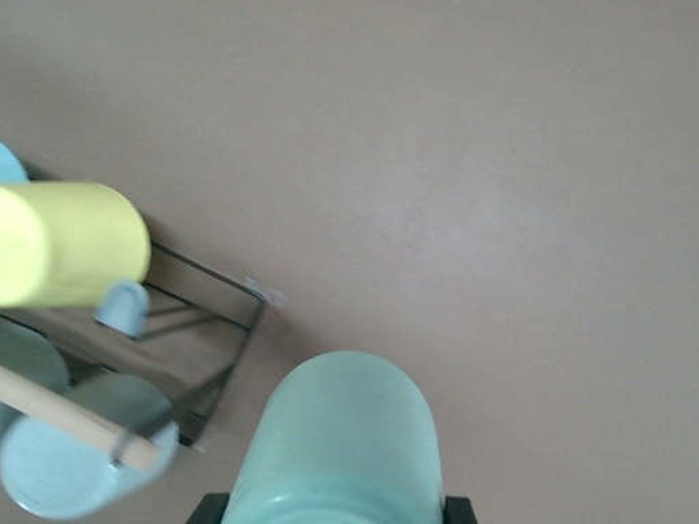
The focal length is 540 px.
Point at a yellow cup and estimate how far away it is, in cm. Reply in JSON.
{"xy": [48, 243], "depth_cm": 25.6}
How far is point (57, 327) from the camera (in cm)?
41.3
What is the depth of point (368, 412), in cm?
15.4
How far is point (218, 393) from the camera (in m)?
0.418
